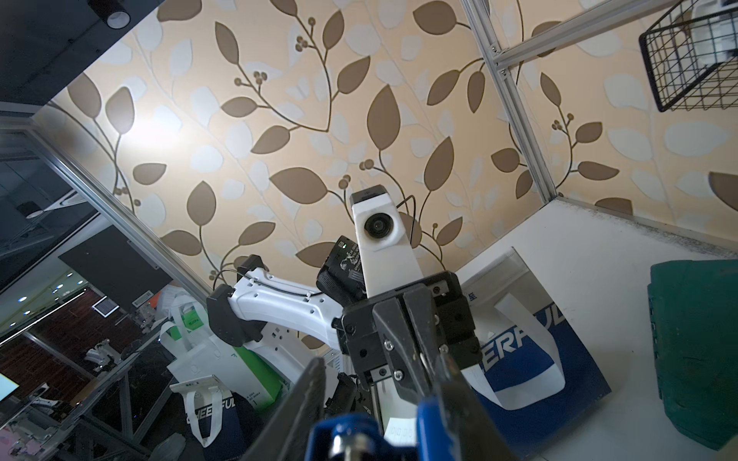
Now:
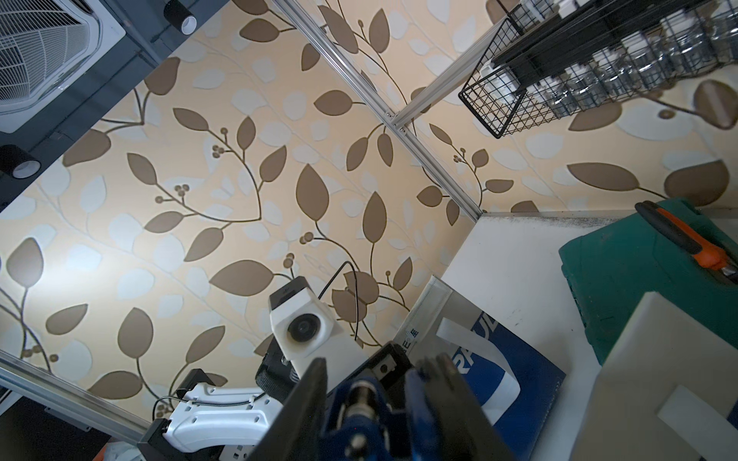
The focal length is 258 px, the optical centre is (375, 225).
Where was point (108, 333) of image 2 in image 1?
[180, 196]
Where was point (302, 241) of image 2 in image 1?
[362, 167]
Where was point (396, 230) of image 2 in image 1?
[458, 185]
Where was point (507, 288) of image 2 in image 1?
[565, 283]
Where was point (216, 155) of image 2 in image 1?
[299, 47]
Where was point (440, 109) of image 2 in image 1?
[565, 56]
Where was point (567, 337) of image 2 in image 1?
[627, 357]
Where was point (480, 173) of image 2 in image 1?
[579, 149]
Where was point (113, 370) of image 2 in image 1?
[180, 229]
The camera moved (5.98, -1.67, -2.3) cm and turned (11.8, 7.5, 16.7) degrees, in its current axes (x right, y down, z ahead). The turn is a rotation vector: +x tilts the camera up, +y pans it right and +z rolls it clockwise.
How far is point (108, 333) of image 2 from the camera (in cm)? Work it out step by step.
In image 1: (180, 196)
Lens distortion: small
Without the rotation = (180, 196) rotated by (-11.8, -7.5, -16.7) degrees = (124, 320)
Disparity in x = 124 - 108 = 16 px
Pixels from centre = 124 - 375 = -251 px
Depth = (focal length * move right - pixels from centre * move ahead) / disparity = (258 * 5.98 - (-251) * (-2.3)) / 16 = (1542.84 - 577.3) / 16 = 965.54 / 16 = 60.3 cm
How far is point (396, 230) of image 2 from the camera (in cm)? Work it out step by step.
In image 1: (458, 185)
Lens distortion: small
Without the rotation = (458, 185) rotated by (-11.8, -7.5, -16.7) degrees = (415, 222)
Disparity in x = 415 - 396 = 19 px
Pixels from centre = 415 - 375 = 40 px
Depth = (focal length * move right - pixels from centre * move ahead) / disparity = (258 * 5.98 - 40 * (-2.3)) / 19 = (1542.84 - (-92)) / 19 = 1634.84 / 19 = 86.0 cm
